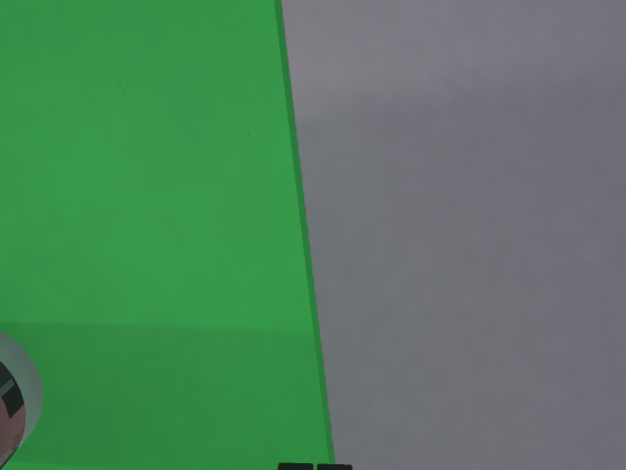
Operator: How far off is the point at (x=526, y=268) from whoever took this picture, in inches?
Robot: Maybe 41.4 in.
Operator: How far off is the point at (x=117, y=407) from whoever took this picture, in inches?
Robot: Maybe 9.2 in.
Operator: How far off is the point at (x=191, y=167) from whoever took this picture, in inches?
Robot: Maybe 8.5 in.
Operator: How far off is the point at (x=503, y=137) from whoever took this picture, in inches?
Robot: Maybe 39.7 in.
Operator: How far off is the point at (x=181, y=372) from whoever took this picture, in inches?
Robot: Maybe 9.1 in.
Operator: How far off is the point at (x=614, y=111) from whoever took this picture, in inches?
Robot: Maybe 39.5 in.
